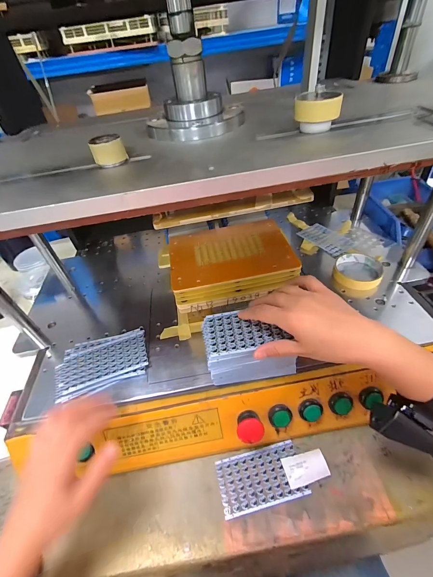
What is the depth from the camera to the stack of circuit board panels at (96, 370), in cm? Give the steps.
Edges: (55, 378), (146, 350)
Real size parallel to the image plane: about 14.9 cm
Size in pixels = sqrt((146 - 55)^2 + (378 - 350)^2) = 95 px
Focal length: about 270 px
Distance from the camera = focal length * real size / size in pixels = 270 * 14.9 / 95 = 42.3 cm
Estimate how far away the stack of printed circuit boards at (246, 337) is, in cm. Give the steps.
Edges: (206, 356), (295, 357)
Real size parallel to the image plane: about 12.3 cm
Size in pixels = sqrt((295 - 206)^2 + (357 - 356)^2) = 89 px
Distance from the camera = focal length * real size / size in pixels = 270 * 12.3 / 89 = 37.3 cm
